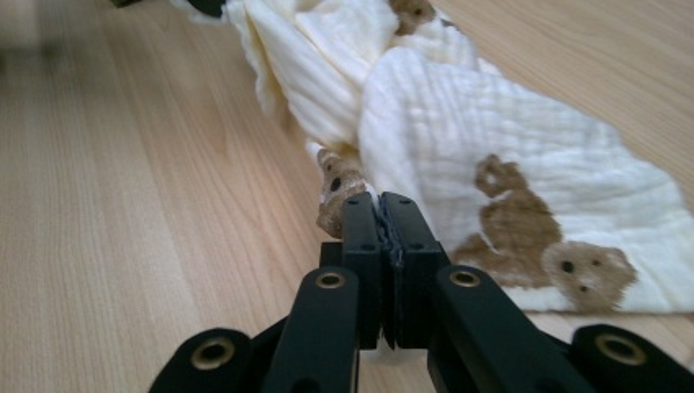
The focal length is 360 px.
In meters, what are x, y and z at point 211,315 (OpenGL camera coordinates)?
(-0.055, -0.049, -0.146)

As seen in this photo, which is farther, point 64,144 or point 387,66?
point 64,144

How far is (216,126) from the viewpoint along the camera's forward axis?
0.671 feet

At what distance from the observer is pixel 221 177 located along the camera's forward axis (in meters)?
0.184

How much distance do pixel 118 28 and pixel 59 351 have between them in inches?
9.37

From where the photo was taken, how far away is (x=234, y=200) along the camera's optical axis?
0.175 metres

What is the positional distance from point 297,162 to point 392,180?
0.088 metres

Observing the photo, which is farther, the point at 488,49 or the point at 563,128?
the point at 488,49

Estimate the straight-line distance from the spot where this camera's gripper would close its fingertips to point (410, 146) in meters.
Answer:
0.026

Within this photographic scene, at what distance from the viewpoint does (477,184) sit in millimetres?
129

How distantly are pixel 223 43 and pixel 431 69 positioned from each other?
0.566 feet

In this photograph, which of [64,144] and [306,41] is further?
[64,144]

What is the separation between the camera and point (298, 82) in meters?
0.149

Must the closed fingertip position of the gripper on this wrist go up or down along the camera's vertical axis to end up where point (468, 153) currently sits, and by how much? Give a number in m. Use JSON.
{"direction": "up", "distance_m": 0.022}

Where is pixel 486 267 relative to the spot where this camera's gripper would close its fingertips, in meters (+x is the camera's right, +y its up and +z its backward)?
(0.042, -0.019, -0.016)

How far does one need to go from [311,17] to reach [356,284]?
142 mm

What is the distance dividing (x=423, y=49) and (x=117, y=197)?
169 millimetres

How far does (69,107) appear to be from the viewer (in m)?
0.225

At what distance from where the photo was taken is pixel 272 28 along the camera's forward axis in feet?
0.482

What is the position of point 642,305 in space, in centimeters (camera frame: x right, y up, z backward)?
(9.6, -3.6, -11.5)

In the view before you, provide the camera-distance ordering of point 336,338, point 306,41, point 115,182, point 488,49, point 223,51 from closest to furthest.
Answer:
point 336,338 → point 306,41 → point 115,182 → point 488,49 → point 223,51

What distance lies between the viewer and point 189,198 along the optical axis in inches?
7.02

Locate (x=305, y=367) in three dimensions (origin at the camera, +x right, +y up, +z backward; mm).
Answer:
(-6, -24, -49)

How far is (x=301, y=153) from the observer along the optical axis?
0.188 metres

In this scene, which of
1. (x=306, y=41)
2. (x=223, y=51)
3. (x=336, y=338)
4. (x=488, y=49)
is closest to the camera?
(x=336, y=338)

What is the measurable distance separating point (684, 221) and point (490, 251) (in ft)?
0.261

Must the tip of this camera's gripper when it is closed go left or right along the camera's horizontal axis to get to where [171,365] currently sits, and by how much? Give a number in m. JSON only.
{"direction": "left", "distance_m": 0.035}
